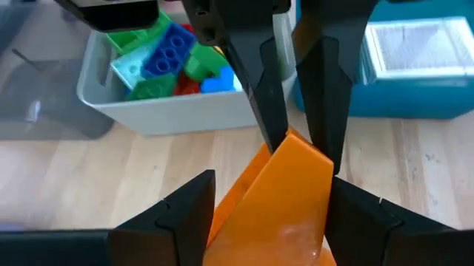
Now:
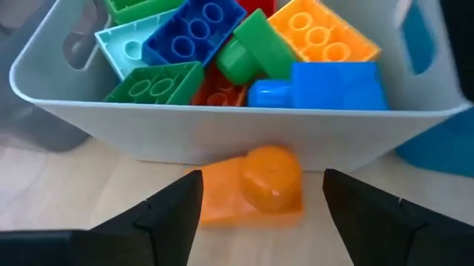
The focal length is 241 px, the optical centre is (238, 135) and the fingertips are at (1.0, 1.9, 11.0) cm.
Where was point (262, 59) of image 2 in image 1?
[208, 65]
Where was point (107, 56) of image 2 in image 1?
[119, 76]
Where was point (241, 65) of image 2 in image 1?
[198, 70]
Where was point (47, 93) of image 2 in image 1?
[94, 101]
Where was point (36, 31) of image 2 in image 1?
[83, 68]
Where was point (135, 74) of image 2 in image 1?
[139, 84]
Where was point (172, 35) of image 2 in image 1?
[156, 59]
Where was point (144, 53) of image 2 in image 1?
[142, 72]
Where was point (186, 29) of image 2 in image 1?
[163, 55]
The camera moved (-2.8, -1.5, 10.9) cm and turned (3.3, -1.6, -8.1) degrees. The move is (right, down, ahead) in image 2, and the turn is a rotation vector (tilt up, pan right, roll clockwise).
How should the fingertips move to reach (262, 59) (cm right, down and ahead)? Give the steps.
Same point in image 1: (208, 65)
Lens distortion: small
With the camera's turn undone = (208, 65) rotated by (-3.3, 1.6, 8.1) degrees = (224, 77)
Shift in x = 224 - 262 = -38 px
Pixels from centre = 224 - 238 = -14 px
Depth = (focal length * move right - pixels from centre * move ahead) / shift = (241 * (-2.8) - (-14) * 10.9) / (-38) = (-674.8 - (-152.6)) / (-38) = -522.2 / (-38) = 13.7 cm
Right of the camera = (x - centre x) * depth / focal length = (262 - 238) * 13.7 / 241 = 1.4 cm
Down from the camera = (y - centre y) * depth / focal length = (59 - 135) * 13.7 / 241 = -4.3 cm
Offset = (right, down, depth) - fingertips = (1.4, -4.3, 13.7) - (1.0, 1.9, 11.0) = (0.4, -6.2, 2.7) cm
Between the fingers? no
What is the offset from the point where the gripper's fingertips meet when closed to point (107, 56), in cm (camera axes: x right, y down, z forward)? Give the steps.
Same point in image 1: (119, 76)
Lens distortion: small
With the camera's turn undone = (119, 76) rotated by (-3.3, 1.6, 8.1) degrees = (137, 76)
Shift in x = 137 - 107 = 30 px
Pixels from centre = 137 - 238 = -101 px
Depth = (focal length * move right - pixels from centre * move ahead) / shift = (241 * (-2.8) - (-101) * 10.9) / 30 = (-674.8 - (-1100.9)) / 30 = 426.1 / 30 = 14.2 cm
Right of the camera = (x - centre x) * depth / focal length = (107 - 238) * 14.2 / 241 = -7.7 cm
Down from the camera = (y - centre y) * depth / focal length = (56 - 135) * 14.2 / 241 = -4.7 cm
Offset = (right, down, depth) - fingertips = (-7.7, -4.7, 14.2) - (1.0, 1.9, 11.0) = (-8.7, -6.6, 3.2) cm
Between the fingers? no
